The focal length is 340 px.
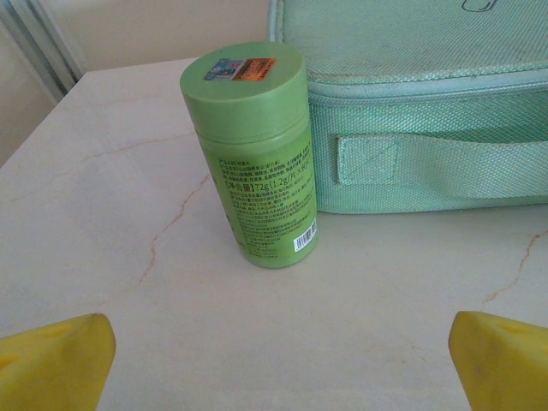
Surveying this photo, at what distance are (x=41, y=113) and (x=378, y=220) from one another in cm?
41.4

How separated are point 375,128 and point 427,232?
7.2 centimetres

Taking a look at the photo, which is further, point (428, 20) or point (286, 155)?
point (428, 20)

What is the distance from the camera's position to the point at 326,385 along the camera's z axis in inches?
5.77

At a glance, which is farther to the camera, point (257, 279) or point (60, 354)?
point (257, 279)

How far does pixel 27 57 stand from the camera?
0.398 metres

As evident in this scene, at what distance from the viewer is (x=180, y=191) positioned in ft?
0.814

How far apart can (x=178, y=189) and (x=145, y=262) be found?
6.3 cm

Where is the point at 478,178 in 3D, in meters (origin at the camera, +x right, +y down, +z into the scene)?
(0.101, -0.013, 0.165)

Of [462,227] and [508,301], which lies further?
[462,227]

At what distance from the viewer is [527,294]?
0.525 feet

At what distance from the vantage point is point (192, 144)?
0.288 meters

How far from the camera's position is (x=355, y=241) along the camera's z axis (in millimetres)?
195

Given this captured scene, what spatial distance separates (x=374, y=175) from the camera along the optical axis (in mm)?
181

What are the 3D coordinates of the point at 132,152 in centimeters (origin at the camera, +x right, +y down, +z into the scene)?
(-12.4, -4.5, 29.2)

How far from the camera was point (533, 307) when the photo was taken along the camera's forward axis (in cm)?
15.5

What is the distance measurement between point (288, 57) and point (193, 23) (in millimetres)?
323

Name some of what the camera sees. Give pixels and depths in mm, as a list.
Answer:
- mint-green zip case (428, 111): 152 mm
- green bottle (253, 154): 134 mm
